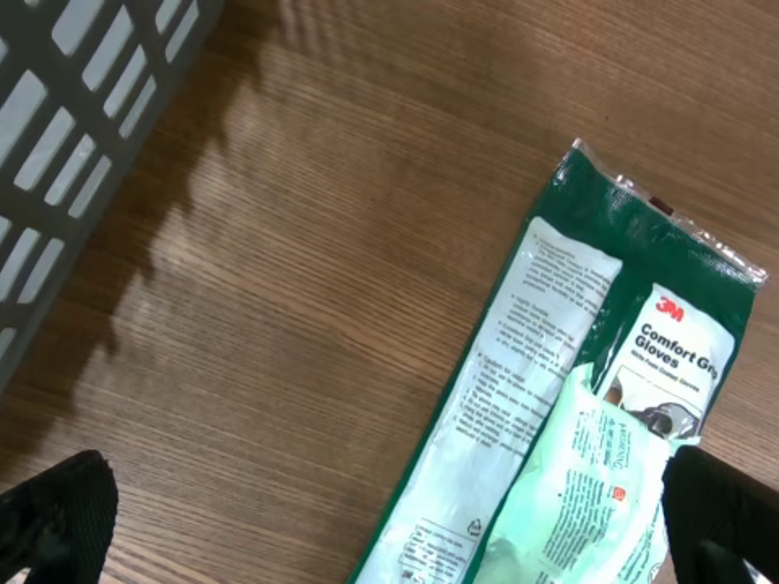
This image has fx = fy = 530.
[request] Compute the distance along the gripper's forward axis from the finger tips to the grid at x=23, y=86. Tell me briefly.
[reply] Estimated 73 millimetres.
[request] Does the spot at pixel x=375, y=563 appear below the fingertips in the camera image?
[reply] Yes.
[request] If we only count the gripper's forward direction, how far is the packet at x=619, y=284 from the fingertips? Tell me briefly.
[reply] Looks like 173 millimetres.
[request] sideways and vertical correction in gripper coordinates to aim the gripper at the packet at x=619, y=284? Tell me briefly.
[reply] You'd move 117 millimetres right and 42 millimetres down.
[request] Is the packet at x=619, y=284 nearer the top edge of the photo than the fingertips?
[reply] Yes.
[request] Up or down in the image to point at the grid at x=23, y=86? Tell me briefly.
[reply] Nudge it up.
